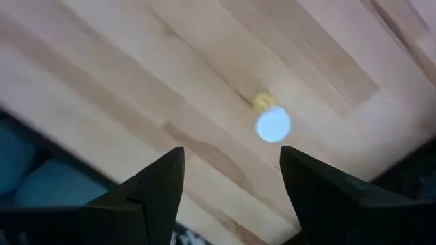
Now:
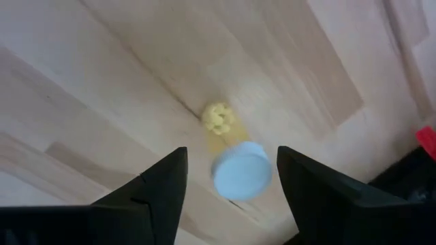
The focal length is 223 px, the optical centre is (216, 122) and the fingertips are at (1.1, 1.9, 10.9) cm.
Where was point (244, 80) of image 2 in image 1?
[278, 76]
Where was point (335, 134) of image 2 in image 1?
[358, 114]
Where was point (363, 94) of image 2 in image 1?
[378, 81]
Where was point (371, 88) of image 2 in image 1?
[384, 76]
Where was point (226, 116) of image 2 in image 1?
[268, 101]
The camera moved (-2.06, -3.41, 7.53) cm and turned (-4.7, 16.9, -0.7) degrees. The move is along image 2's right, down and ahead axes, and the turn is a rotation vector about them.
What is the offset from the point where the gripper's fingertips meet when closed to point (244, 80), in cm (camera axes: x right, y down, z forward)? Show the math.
Same point in image 1: (278, 76)
Lens distortion: small
Without the rotation = (278, 76) rotated by (4.7, -16.9, 0.7) degrees = (212, 59)
Parallax in x = 212 - 244 = -32 px
Pixels from centre = 212 - 216 = -4 px
Depth = (focal length × move right - pixels from centre × move ahead) / parallax = (223 × (-2.06) - (-4) × 7.53) / (-32) = (-459.38 - (-30.12)) / (-32) = -429.26 / (-32) = 13.4 cm
Right of the camera = (x - centre x) × depth / focal length = (244 - 216) × 13.4 / 223 = 1.7 cm
Down from the camera = (y - centre y) × depth / focal length = (80 - 122) × 13.4 / 223 = -2.5 cm
Offset = (right, down, depth) - fingertips = (1.7, -2.5, 13.4) - (1.1, 1.9, 10.9) = (0.6, -4.4, 2.5) cm
Would the fingertips close on that exact spot? no
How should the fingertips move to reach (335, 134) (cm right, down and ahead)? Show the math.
Same point in image 1: (358, 114)
Lens distortion: small
Without the rotation = (358, 114) rotated by (4.7, -16.9, 0.7) degrees = (279, 99)
Parallax in x = 279 - 335 = -56 px
Pixels from centre = 279 - 216 = 63 px
Depth = (focal length × move right - pixels from centre × move ahead) / parallax = (223 × (-2.06) - 63 × 7.53) / (-56) = (-459.38 - 474.39) / (-56) = -933.77 / (-56) = 16.7 cm
Right of the camera = (x - centre x) × depth / focal length = (335 - 216) × 16.7 / 223 = 8.9 cm
Down from the camera = (y - centre y) × depth / focal length = (134 - 122) × 16.7 / 223 = 0.9 cm
Offset = (right, down, depth) - fingertips = (8.9, 0.9, 16.7) - (1.1, 1.9, 10.9) = (7.8, -1.0, 5.8) cm
Would the fingertips close on that exact spot? no
